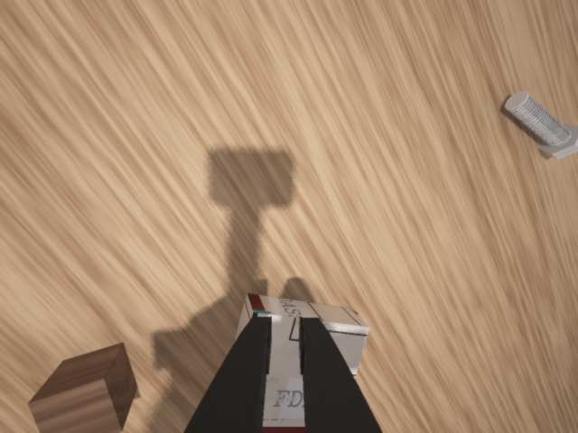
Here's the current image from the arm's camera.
### Distance from camera: which is greater, the surface at <453, 281> or the cube at <87, 393>?
[A] the cube at <87, 393> [B] the surface at <453, 281>
[B] the surface at <453, 281>

### I want to know how far the bolt at <544, 125> is from the camera.
[A] 0.062 m [B] 0.114 m [C] 0.212 m
[C] 0.212 m

### I'd like the distance from the camera to the surface at <55, 163>.
[A] 0.030 m [B] 0.050 m [C] 0.141 m [D] 0.084 m
[C] 0.141 m

### how far away is the surface at <6, 308> from the camera in this shot
[A] 0.143 m [B] 0.278 m
[A] 0.143 m

### In this picture, how far from the camera is the surface at <335, 319>?
[A] 0.080 m [B] 0.173 m
[B] 0.173 m

### Tell me the distance from the camera to the surface at <157, 337>.
[A] 0.167 m [B] 0.559 m [C] 0.250 m [D] 0.374 m
[A] 0.167 m

### What's the spatial distance between the bolt at <544, 125> and the cube at <87, 393>?
[A] 1.605 m [B] 0.345 m [C] 3.458 m [D] 0.745 m
[B] 0.345 m

